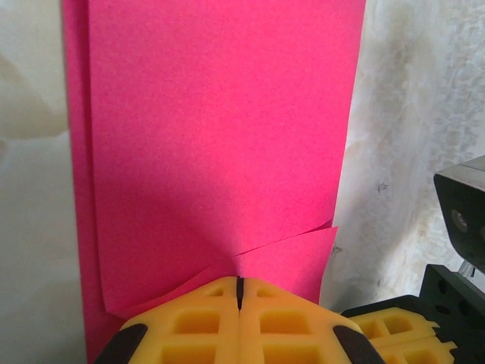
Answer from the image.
<question>from the fingertips, is the pink sheet located at (209, 105) under 1.2 in away
a: Yes
b: No</question>
<answer>b: No</answer>
